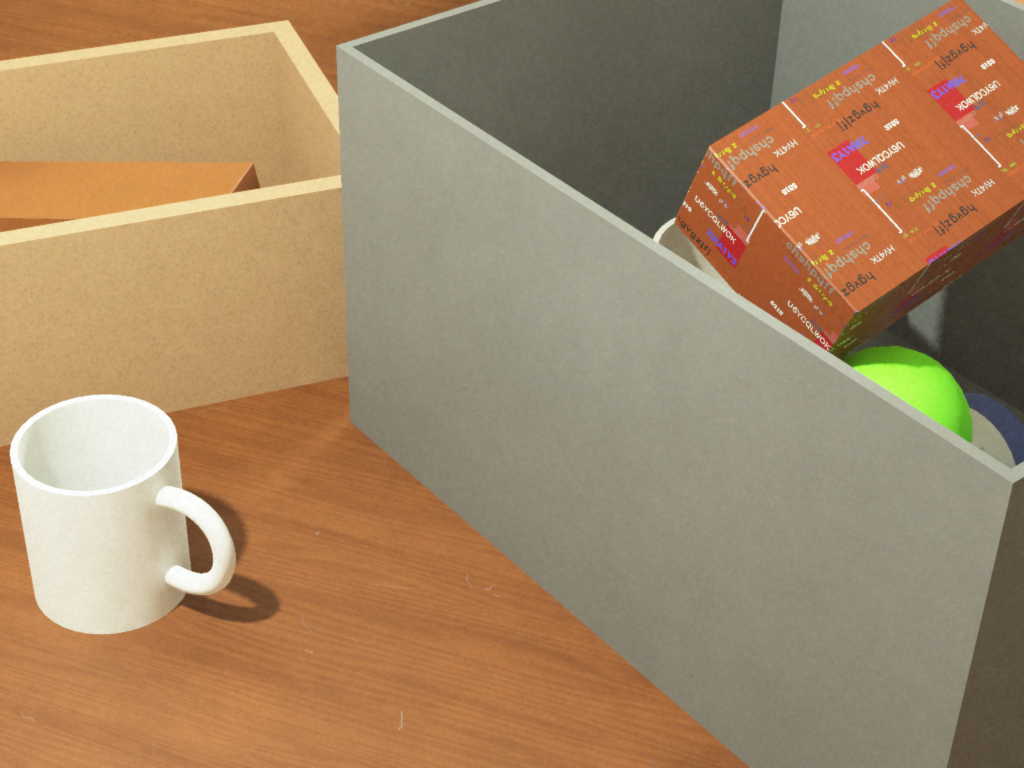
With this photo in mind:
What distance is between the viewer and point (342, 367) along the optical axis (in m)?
1.02

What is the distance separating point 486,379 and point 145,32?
622 mm

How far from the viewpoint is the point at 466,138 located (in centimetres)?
80.4

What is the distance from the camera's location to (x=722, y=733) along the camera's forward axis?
81.0 centimetres

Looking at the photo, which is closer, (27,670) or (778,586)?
(778,586)

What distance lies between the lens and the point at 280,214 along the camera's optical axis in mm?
952

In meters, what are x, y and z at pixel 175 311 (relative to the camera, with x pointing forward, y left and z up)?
(0.962, 0.174, 0.038)

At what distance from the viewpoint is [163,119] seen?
3.635 ft

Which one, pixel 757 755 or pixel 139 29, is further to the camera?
pixel 139 29

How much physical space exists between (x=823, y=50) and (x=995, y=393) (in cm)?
21.2

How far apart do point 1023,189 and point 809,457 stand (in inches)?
7.97

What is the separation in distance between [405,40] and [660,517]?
264mm

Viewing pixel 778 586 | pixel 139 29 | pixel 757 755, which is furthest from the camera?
pixel 139 29

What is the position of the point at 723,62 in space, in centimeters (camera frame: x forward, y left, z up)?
(103.6, -11.8, 17.9)

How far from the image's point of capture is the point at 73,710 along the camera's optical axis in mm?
821

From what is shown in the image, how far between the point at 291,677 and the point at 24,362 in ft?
0.76

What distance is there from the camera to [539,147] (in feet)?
3.20

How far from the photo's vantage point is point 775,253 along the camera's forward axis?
79.9cm

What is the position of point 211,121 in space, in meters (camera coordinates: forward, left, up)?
(1.120, 0.181, 0.158)

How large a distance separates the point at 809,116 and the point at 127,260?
350 millimetres

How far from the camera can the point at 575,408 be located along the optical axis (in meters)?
0.81

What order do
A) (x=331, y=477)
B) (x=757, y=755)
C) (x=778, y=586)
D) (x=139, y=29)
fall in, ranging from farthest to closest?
1. (x=139, y=29)
2. (x=331, y=477)
3. (x=757, y=755)
4. (x=778, y=586)
